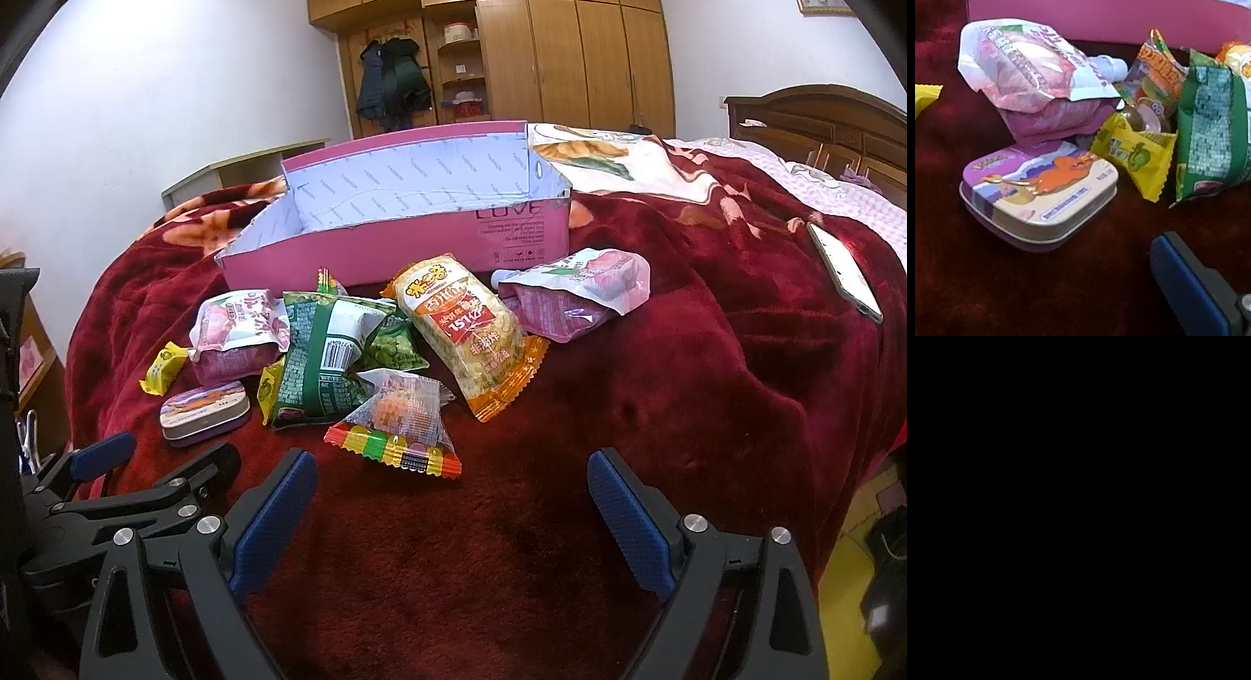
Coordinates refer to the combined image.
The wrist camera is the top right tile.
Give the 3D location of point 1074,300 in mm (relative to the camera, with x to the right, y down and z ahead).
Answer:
(-1, 46, 106)

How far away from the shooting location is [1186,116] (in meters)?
0.142

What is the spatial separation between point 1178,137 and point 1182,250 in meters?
0.059

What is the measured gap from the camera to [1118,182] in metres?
0.146

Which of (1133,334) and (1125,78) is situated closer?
(1133,334)

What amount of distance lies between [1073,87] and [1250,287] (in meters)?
0.117

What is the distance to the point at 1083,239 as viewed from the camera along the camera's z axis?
12.3cm

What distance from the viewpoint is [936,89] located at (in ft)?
0.476

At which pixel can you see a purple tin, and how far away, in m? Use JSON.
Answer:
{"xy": [1038, 189], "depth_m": 0.113}

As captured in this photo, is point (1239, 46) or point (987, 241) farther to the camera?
point (1239, 46)

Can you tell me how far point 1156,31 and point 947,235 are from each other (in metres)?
0.153

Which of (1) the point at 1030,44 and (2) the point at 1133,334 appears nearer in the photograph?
(2) the point at 1133,334

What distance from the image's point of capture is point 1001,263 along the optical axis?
4.29 inches

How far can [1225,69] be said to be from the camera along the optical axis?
13.8cm

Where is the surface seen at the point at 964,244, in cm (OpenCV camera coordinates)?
(-4.2, 2.9, 11.0)

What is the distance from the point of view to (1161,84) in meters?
0.175

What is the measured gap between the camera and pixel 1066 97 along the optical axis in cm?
13.1

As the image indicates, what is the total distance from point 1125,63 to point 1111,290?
14.2 centimetres
